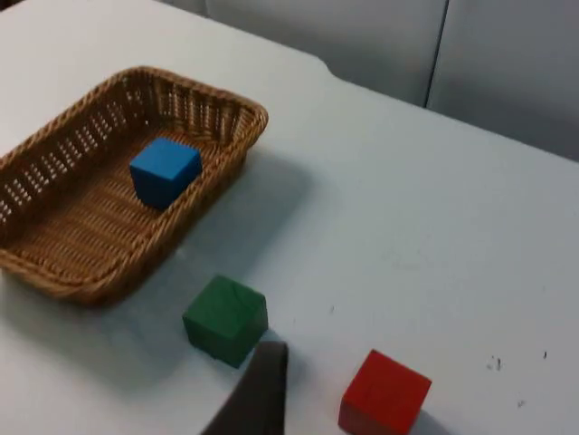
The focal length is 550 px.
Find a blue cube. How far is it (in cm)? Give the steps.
Position in the image: (167, 165)
Opposite edges: (137, 196), (186, 147)
Apparent span = √((186 - 137)² + (196 - 147)²) = 69 px
True span ≈ 7.3 cm
Distance = focal length · true span / apparent span = 550 · 7.3 / 69 = 58.2 cm
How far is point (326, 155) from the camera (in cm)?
63.8
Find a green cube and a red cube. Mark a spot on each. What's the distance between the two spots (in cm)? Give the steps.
Green cube: at (226, 319), depth ≈ 43.3 cm
Red cube: at (383, 399), depth ≈ 38.8 cm
Difference in the image plane ≈ 12.5 cm
Depth difference = 43.3 - 38.8 = 4.5 cm
Straight-line distance = √(difference in the image plane² + depth difference²) = √(12.5² + 4.5²) = 13.3 cm
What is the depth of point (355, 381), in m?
0.396
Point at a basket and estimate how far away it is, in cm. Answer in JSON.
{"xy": [79, 237], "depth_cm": 54.3}
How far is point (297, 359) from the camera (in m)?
0.465
